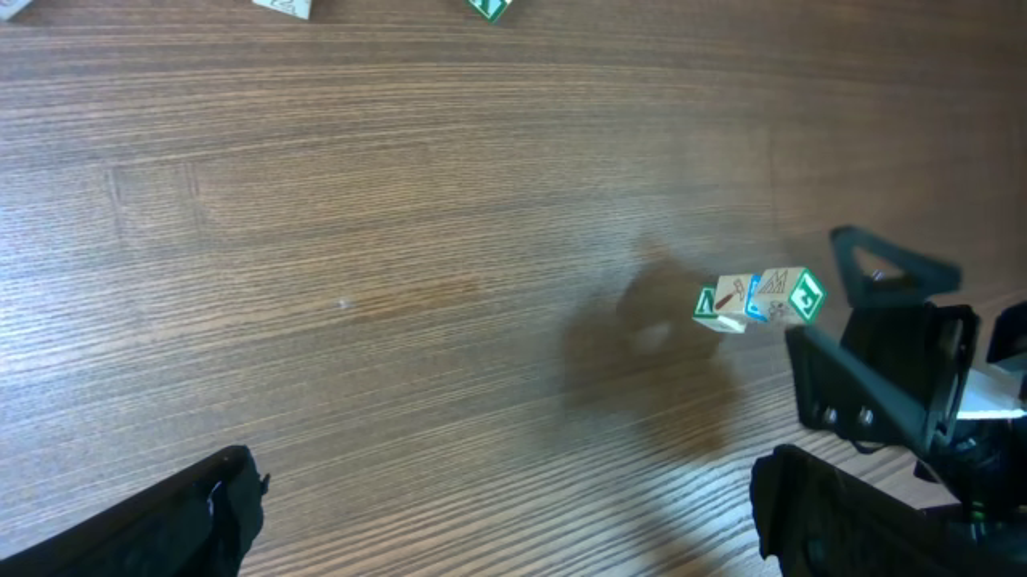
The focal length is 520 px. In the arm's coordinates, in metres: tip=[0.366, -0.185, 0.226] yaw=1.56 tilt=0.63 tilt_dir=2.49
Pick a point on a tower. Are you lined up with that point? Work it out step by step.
Tower: at (756, 300)
Going straight down, the gripper lands at: (355, 355)
Gap right in the image ≈ 0.260 m
Gap up in the image ≈ 0.036 m
Image right, in the arm's axes = (cos(yaw), sin(yaw)) = (cos(1.56), sin(1.56)) = (0.011, 1.000)
Image up, in the arm's axes = (-sin(yaw), cos(yaw)) = (-1.000, 0.011)
Move = gap right × image right + gap up × image up = 0.260 × (0.011, 1.000) + 0.036 × (-1.000, 0.011) = (-0.033, 0.260) m
Target = tip + move = (0.366, -0.185) + (-0.033, 0.260) = (0.333, 0.075) m
Distance to move = √((-0.033)² + 0.260²) = 0.262 m
Lined up (within 0.02 m)? 0.262 ≥ 0.02, so no
